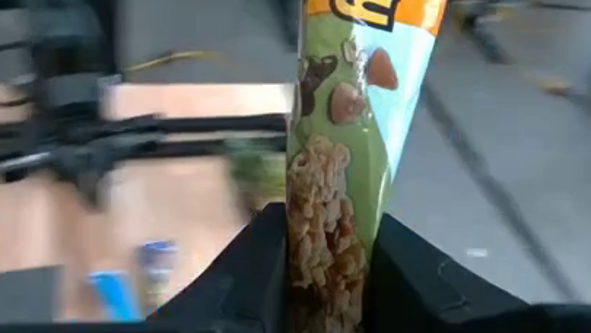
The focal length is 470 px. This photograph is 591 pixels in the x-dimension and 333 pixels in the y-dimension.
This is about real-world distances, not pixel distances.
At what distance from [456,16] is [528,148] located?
1.29m

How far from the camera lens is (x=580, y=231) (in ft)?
7.03

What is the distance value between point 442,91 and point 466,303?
2745 millimetres

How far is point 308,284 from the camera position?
0.09 metres

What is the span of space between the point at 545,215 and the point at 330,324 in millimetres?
2348

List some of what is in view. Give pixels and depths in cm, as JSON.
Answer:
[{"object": "orange-and-green granola bar", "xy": [343, 94], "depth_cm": 9.0}]

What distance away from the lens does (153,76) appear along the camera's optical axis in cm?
222.4

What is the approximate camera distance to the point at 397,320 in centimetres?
7.3

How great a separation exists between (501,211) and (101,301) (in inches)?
74.83

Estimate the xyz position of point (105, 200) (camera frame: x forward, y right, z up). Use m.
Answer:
(0.678, -0.276, -0.050)

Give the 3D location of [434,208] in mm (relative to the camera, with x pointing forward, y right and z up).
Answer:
(2032, 575, -170)

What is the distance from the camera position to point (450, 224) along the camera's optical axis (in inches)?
78.59

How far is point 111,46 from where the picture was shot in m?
1.05

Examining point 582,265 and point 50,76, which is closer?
point 50,76

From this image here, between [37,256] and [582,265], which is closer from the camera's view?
[37,256]

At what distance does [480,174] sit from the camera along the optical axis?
2250mm

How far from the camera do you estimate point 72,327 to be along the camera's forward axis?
0.04 meters

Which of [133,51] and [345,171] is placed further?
[133,51]
